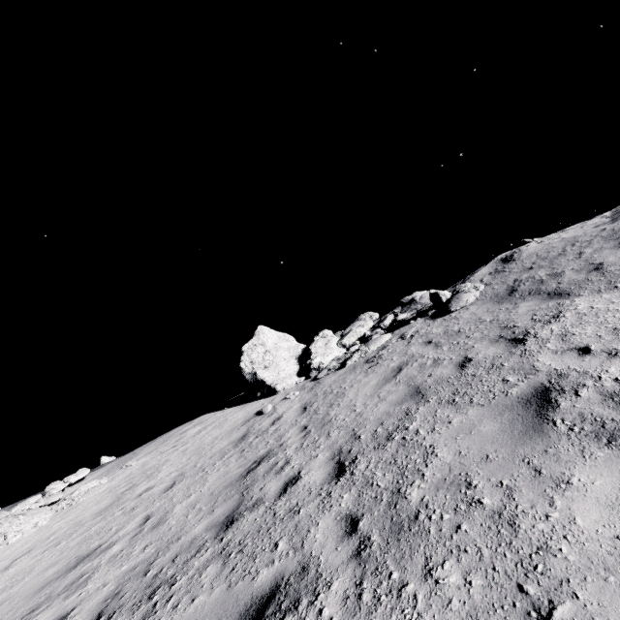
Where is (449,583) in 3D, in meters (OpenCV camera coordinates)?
(1.14, 2.24, 2.53)

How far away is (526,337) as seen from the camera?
5902 millimetres

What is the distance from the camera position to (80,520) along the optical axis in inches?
344

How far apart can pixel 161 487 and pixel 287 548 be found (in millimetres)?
6429

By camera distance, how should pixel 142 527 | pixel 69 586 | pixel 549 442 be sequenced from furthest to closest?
1. pixel 142 527
2. pixel 69 586
3. pixel 549 442

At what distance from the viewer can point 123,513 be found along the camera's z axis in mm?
8000

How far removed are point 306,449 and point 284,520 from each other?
2.13m

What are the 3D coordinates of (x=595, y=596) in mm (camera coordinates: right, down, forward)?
(1820, 1826, 1978)

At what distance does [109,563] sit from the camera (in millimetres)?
5984

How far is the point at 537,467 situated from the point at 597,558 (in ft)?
3.28

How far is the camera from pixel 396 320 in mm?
12852

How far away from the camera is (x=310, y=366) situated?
1248cm

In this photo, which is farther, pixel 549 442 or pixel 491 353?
pixel 491 353

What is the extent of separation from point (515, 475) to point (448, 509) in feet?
2.52

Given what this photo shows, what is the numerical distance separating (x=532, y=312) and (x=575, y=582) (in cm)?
605

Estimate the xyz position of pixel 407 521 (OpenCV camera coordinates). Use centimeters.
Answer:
(106, 230, 337)

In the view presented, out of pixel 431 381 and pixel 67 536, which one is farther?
pixel 67 536

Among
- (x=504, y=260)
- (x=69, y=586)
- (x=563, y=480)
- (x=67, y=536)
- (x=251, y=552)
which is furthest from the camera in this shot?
(x=504, y=260)

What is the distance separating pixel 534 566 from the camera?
2.32 meters

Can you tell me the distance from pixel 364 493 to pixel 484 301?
7399 mm

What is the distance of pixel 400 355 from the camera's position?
29.6 feet

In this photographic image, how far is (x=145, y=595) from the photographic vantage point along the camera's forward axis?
177 inches
